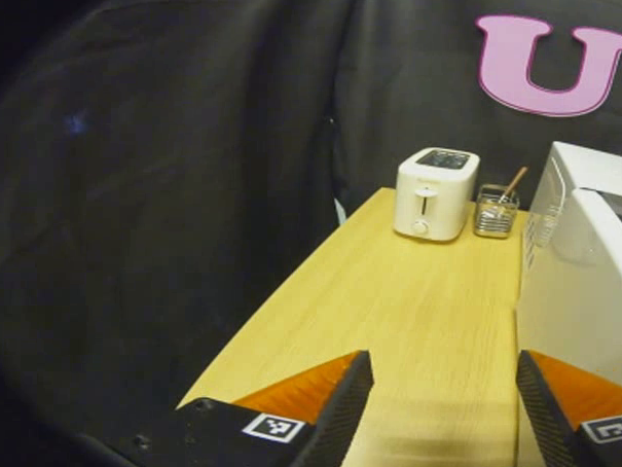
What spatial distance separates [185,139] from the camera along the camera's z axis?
487 mm

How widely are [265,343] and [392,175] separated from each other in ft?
1.778

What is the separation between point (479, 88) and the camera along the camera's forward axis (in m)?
0.551

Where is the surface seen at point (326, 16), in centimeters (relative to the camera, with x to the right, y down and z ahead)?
(-2.7, -50.8, 56.2)

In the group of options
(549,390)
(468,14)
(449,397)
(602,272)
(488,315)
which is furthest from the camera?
(468,14)

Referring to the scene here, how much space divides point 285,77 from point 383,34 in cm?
24.1

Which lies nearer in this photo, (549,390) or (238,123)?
(549,390)

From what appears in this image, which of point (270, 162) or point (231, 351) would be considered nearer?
point (231, 351)

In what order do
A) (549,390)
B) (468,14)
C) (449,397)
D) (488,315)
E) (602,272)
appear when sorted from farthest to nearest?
(468,14), (488,315), (449,397), (602,272), (549,390)

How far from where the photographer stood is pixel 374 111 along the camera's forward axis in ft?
2.282

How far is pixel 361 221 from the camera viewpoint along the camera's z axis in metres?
0.642

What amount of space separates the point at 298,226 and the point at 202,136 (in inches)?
15.10

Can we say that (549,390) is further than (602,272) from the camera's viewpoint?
No

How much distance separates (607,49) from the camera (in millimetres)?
332

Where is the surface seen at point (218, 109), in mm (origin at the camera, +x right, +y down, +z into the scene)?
(-176, -226, 510)

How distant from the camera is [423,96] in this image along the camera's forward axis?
0.627m

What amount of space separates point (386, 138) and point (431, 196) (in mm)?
283

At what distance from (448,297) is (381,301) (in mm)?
96

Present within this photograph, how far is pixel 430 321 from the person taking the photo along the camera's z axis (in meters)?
0.388

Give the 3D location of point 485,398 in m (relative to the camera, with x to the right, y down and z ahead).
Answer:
(0.166, 0.204, 0.272)

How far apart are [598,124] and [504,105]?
20.7 cm

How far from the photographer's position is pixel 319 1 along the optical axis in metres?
0.525

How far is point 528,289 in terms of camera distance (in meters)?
0.340
